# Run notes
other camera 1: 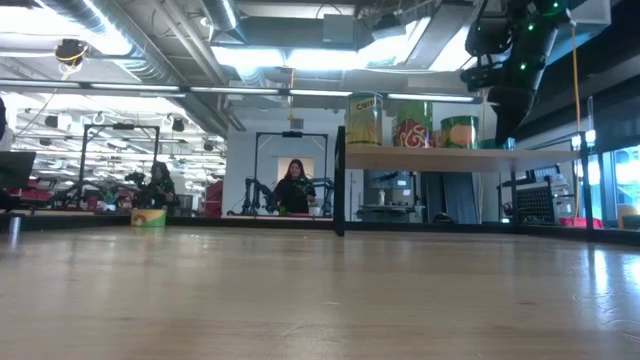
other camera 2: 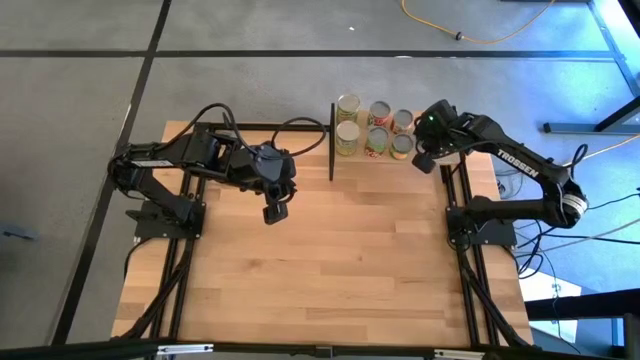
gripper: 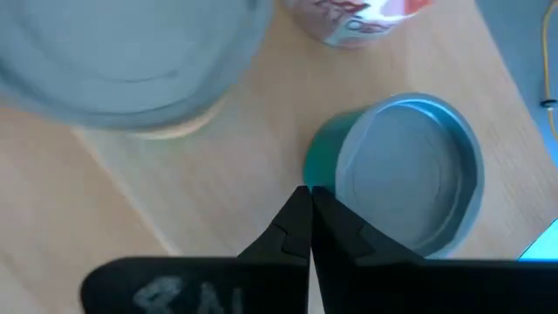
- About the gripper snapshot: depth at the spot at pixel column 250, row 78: 123 millimeters.
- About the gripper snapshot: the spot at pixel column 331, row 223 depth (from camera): 76 millimeters.
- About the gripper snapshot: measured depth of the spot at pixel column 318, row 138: 127 millimeters.
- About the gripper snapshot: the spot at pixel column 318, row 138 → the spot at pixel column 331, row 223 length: 57 millimeters.
